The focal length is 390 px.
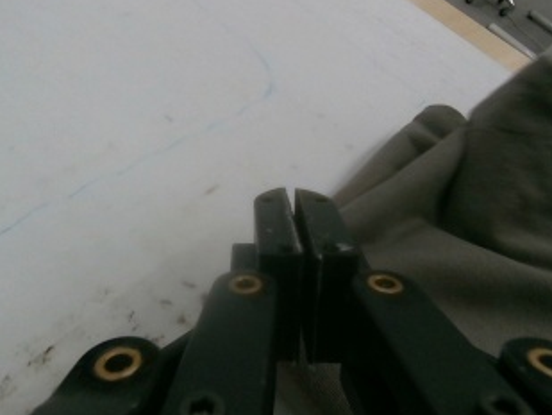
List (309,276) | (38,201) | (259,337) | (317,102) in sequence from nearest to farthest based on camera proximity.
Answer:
(259,337)
(309,276)
(38,201)
(317,102)

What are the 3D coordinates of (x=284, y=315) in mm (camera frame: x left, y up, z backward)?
(-2, -23, -81)

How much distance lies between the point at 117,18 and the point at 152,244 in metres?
0.128

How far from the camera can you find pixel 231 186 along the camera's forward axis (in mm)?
151

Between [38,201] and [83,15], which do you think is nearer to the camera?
[38,201]

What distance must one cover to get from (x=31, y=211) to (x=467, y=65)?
11.80 inches

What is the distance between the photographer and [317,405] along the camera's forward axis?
95mm

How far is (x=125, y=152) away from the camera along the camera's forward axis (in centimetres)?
14.3

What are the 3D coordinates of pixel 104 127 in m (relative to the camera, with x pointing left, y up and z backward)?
(0.067, 0.031, -0.146)

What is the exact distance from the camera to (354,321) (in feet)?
0.239

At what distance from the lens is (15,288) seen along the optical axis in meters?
0.103

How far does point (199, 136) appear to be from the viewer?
0.160 meters

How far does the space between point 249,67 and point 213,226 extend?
102 millimetres

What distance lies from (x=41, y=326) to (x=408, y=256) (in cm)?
12.6

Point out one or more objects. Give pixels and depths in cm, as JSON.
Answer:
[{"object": "cloth", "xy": [497, 228], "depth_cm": 17.7}]

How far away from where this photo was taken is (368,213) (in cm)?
15.2

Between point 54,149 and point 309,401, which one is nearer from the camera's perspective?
point 309,401

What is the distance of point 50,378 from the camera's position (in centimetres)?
9.5
